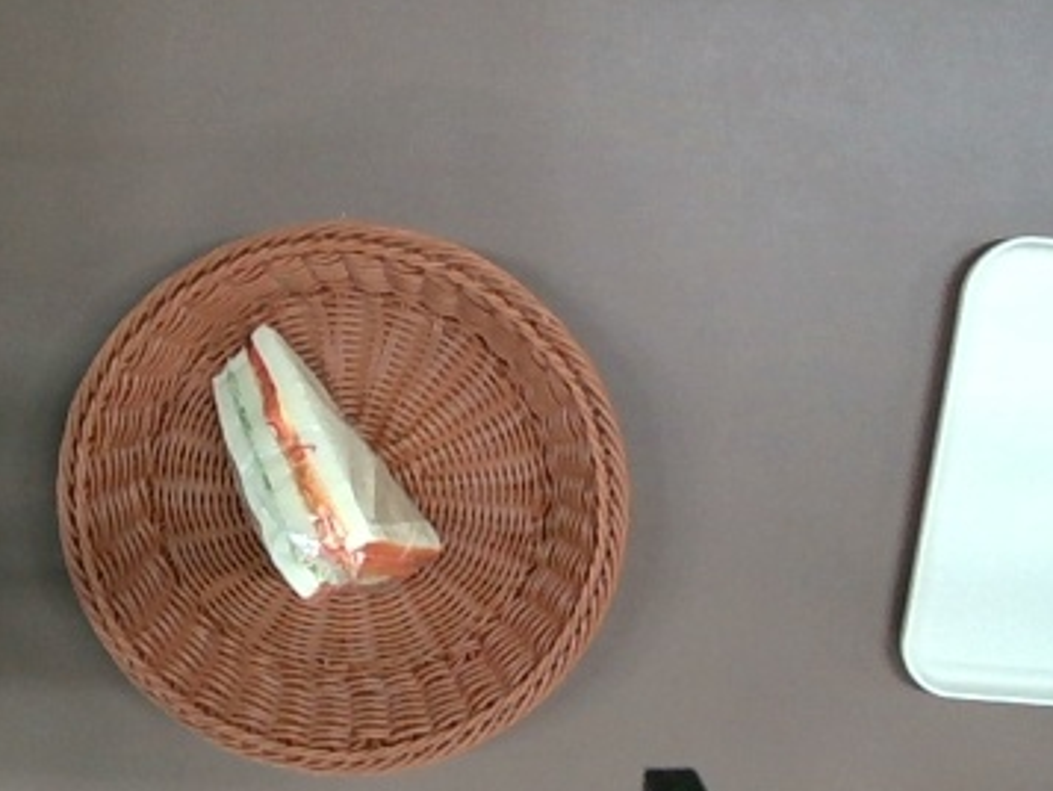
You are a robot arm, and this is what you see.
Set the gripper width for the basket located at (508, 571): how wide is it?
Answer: It's about 29.2 cm across.
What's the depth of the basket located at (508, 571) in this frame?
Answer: Around 63.6 cm.
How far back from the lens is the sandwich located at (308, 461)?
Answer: About 53.6 cm.
